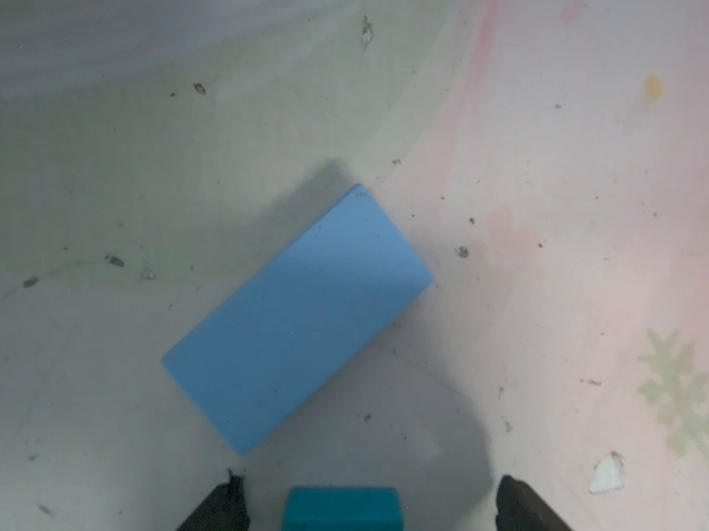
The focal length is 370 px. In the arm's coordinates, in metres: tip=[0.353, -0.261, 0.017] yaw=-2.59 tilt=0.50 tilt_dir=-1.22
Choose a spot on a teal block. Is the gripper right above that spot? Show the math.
Teal block: at (343, 526)
Where the gripper would land: (373, 480)
Error right in the image ≈ -0.008 m
Error up in the image ≈ -0.003 m
Image right, in the arm's axes = (cos(yaw), sin(yaw)) = (cos(-2.59), sin(-2.59)) = (-0.852, -0.524)
Image up, in the arm's axes = (-sin(yaw), cos(yaw)) = (0.524, -0.852)
Move = error right × image right + error up × image up = -0.008 × (-0.852, -0.524) + (-0.003) × (0.524, -0.852) = (0.005, 0.007) m
Goal = tip + move = (0.353, -0.261) + (0.005, 0.007) = (0.358, -0.254) m
Distance to move = √(0.005² + 0.007²) = 0.009 m
Lined up (within 0.02 m)? 0.009 < 0.02, so yes
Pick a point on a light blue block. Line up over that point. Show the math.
Light blue block: at (332, 290)
Where the gripper would land: (373, 480)
Error right in the image ≈ -0.010 m
Error up in the image ≈ 0.046 m
Image right, in the arm's axes = (cos(yaw), sin(yaw)) = (cos(-2.59), sin(-2.59)) = (-0.852, -0.524)
Image up, in the arm's axes = (-sin(yaw), cos(yaw)) = (0.524, -0.852)
Move = error right × image right + error up × image up = -0.010 × (-0.852, -0.524) + 0.046 × (0.524, -0.852) = (0.033, -0.034) m
Goal = tip + move = (0.353, -0.261) + (0.033, -0.034) = (0.386, -0.295) m
Distance to move = √(0.033² + (-0.034)²) = 0.047 m
Lined up before moving (within 0.02 m)? 0.047 ≥ 0.02, so no
